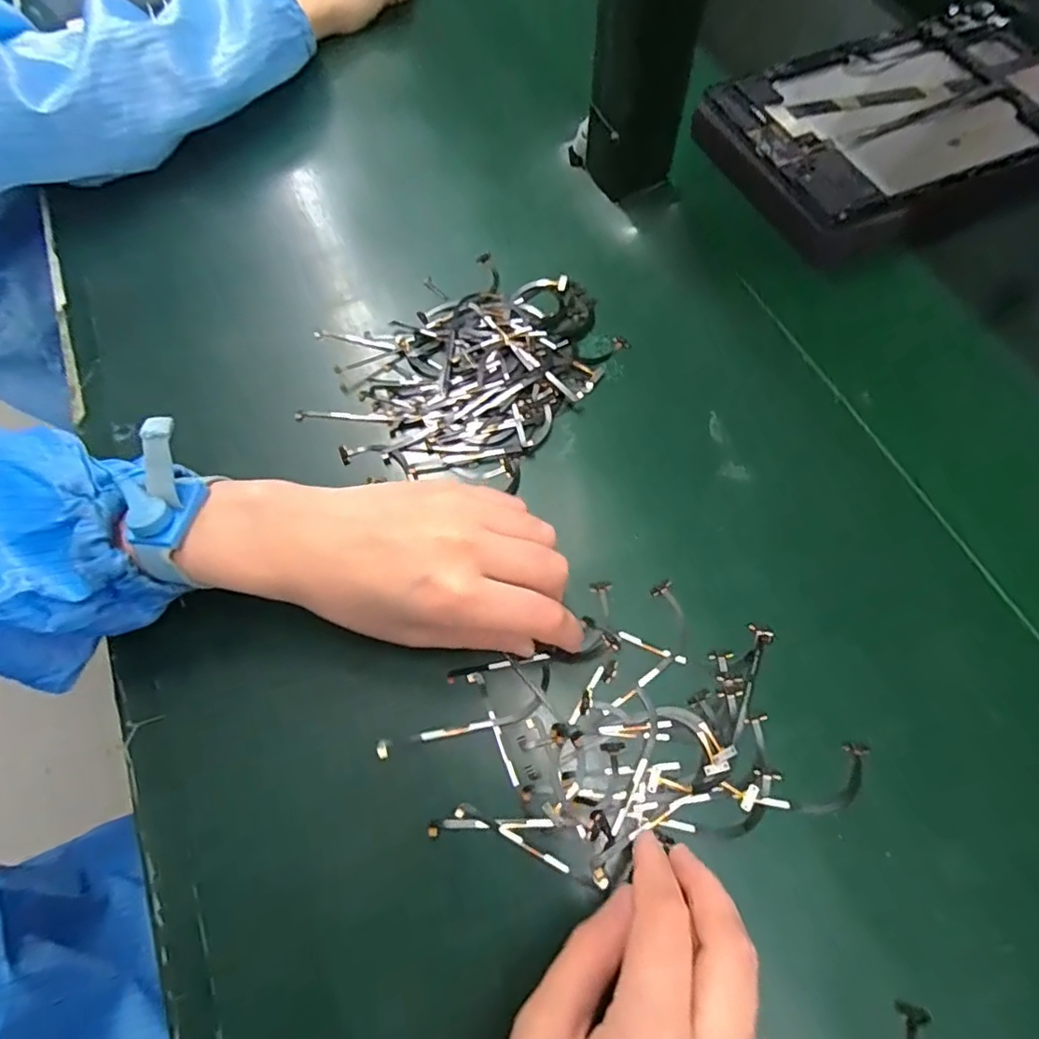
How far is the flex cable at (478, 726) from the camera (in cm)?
26.7
